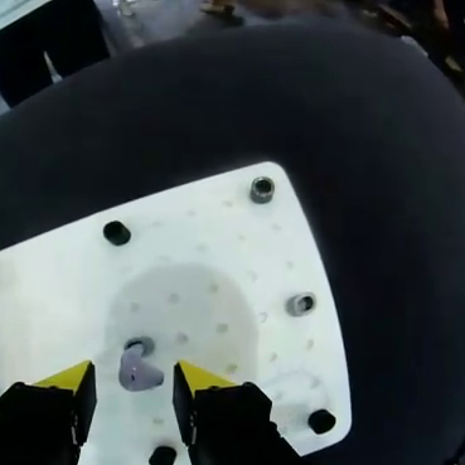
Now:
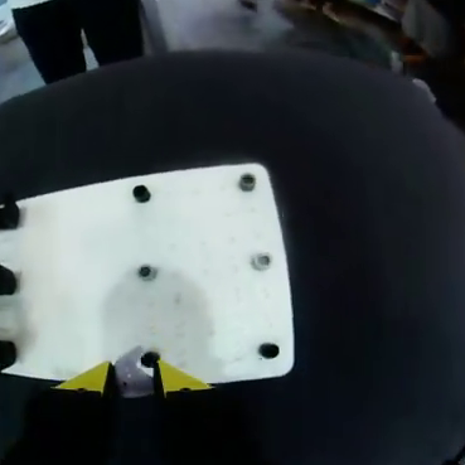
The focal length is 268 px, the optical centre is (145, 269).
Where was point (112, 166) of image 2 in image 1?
[78, 199]
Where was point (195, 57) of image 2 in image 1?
[162, 49]
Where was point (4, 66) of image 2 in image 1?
out of view
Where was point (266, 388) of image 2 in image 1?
[318, 456]
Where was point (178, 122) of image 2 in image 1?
[154, 126]
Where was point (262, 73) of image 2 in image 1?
[245, 53]
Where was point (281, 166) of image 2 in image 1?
[298, 160]
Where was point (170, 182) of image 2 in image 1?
[155, 206]
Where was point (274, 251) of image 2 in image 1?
[311, 280]
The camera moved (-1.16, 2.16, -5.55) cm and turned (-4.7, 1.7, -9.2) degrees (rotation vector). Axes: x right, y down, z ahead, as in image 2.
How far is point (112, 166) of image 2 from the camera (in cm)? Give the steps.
Match in image 1: (78, 199)
Lens distortion: too large to triangulate
Estimated depth ≈ 21.6 cm
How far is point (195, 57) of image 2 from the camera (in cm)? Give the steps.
Match in image 1: (162, 49)
Lens distortion: too large to triangulate
Estimated depth ≈ 22.9 cm
